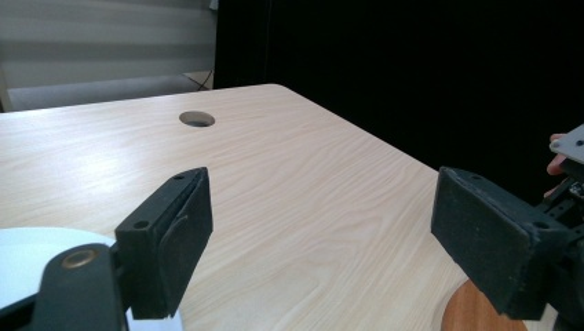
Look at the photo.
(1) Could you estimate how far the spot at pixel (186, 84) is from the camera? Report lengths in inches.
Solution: 73.6 in or so.
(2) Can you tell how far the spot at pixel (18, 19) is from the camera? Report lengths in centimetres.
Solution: Looks like 101.7 cm.
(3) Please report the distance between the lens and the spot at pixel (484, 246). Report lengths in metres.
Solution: I'd estimate 0.074 m.
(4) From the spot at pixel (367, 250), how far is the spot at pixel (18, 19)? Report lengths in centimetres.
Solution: roughly 137.1 cm
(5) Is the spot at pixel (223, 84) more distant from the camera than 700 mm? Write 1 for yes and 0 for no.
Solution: 1
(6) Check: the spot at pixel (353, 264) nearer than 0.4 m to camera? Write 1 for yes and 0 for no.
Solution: 1
